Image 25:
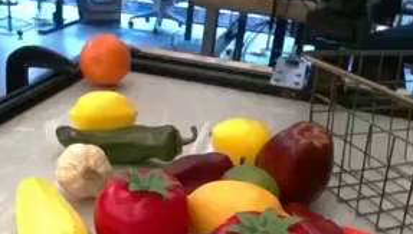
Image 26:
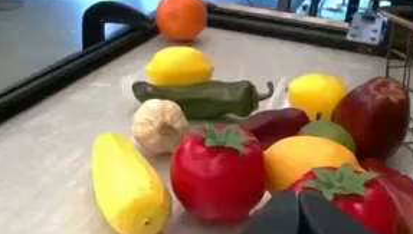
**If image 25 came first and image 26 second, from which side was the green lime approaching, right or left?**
left

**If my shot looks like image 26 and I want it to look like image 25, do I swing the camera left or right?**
right

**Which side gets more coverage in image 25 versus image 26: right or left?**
right

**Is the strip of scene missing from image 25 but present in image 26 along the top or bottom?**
bottom

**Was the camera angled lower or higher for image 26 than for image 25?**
lower

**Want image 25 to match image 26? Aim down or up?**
down

